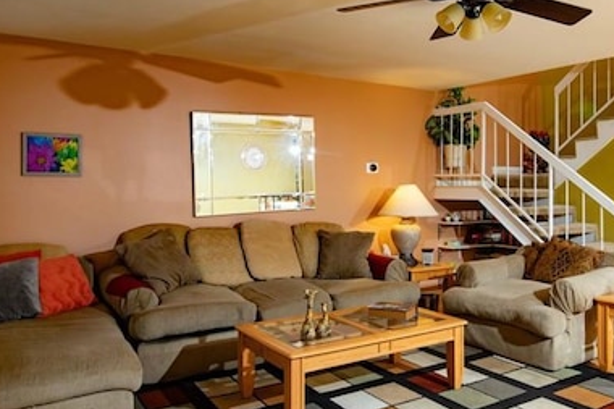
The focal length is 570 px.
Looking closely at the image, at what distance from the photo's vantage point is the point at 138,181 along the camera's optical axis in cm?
486

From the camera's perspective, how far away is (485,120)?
19.8ft

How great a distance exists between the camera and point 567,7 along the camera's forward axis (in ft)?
8.40

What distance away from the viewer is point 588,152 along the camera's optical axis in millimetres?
5771

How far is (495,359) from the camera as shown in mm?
4058

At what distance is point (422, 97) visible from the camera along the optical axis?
641 centimetres

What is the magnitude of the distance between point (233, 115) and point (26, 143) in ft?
5.48

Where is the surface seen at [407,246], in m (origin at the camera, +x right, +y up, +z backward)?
(0.99, -0.40, -5.48)

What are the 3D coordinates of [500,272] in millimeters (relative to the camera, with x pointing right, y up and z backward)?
(1601, -559, -4605)

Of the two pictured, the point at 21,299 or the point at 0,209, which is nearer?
the point at 21,299

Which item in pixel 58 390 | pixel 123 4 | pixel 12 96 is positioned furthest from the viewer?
pixel 12 96

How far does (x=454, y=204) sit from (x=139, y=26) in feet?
13.1

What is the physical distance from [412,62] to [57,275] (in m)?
3.30

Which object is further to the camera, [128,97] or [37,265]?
[128,97]

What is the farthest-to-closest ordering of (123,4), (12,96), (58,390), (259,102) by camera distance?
(259,102) > (12,96) > (123,4) > (58,390)

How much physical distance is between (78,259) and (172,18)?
6.22 feet

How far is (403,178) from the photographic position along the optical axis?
628cm

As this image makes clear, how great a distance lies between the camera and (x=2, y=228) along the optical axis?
14.3ft

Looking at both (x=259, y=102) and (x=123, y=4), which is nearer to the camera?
(x=123, y=4)

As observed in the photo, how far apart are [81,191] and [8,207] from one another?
1.65 feet

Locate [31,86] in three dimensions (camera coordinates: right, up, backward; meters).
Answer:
(-2.04, 0.89, -4.42)

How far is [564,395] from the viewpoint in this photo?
338 cm

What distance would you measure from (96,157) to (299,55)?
6.03 ft
